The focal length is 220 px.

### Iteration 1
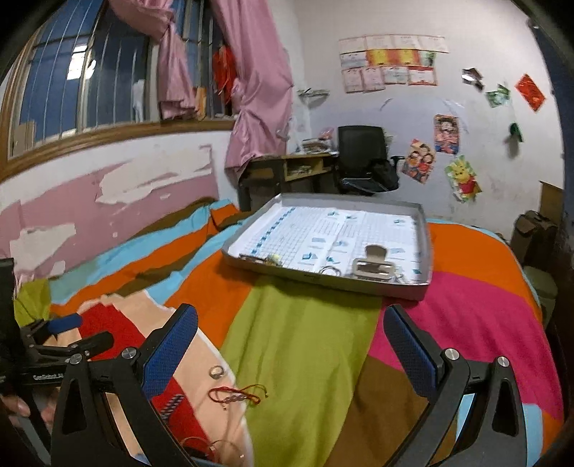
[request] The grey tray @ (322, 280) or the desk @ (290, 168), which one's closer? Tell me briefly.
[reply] Should be the grey tray.

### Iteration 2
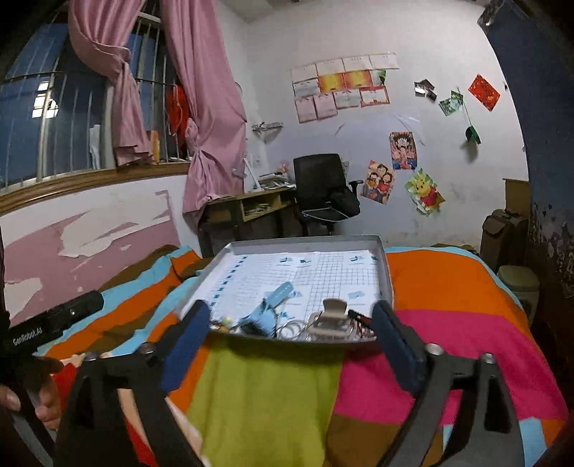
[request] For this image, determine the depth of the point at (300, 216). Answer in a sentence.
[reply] I'd say 168.1 centimeters.
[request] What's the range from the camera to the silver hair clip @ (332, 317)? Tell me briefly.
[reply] Close to 26.9 centimeters.
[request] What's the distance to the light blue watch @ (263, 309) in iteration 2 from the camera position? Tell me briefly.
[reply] Depth: 30.4 centimeters.
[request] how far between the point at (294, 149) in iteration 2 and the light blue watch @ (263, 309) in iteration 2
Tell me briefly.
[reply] Roughly 211.2 centimeters in a straight line.
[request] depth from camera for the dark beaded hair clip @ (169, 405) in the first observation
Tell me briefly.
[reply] About 18.9 centimeters from the camera.
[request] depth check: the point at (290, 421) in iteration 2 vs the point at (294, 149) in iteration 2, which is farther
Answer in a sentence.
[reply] It would be the point at (294, 149) in iteration 2.
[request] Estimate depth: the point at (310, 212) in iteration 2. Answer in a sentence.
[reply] It's 166.5 centimeters away.
